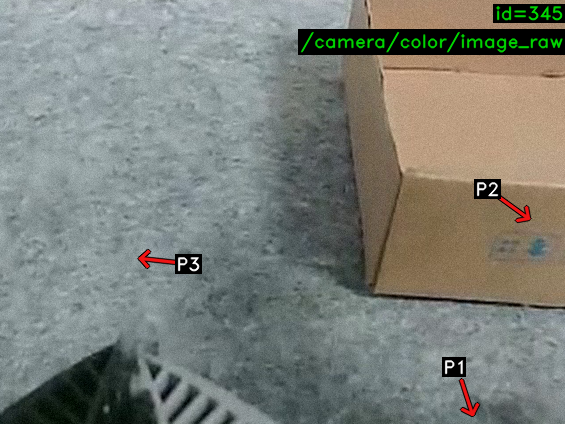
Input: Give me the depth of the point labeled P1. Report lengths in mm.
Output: 242
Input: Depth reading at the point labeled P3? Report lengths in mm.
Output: 278
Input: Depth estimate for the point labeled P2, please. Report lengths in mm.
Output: 248
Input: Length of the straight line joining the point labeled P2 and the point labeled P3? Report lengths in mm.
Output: 126
